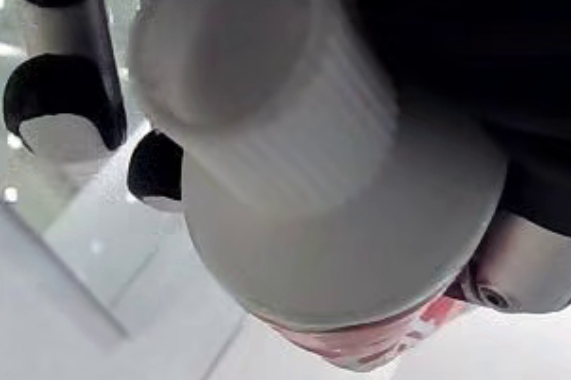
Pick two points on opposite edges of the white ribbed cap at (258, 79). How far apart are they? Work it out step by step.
True size ≈ 2.4 cm
Edge pixels: (168, 133), (349, 26)
Size in the image = sqrt((349 - 168)^2 + (133 - 26)^2) = 210 px
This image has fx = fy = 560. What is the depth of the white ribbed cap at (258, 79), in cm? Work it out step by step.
Depth = focal length * true size / size in the image = 560 * 2.4 / 210 = 6.4 cm
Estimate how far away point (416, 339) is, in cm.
10.6
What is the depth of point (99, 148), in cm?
12.1
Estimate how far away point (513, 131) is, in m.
0.068
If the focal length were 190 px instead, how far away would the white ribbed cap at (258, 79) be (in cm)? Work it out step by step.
Depth = focal length * true size / size in the image = 190 * 2.4 / 210 = 2.2 cm
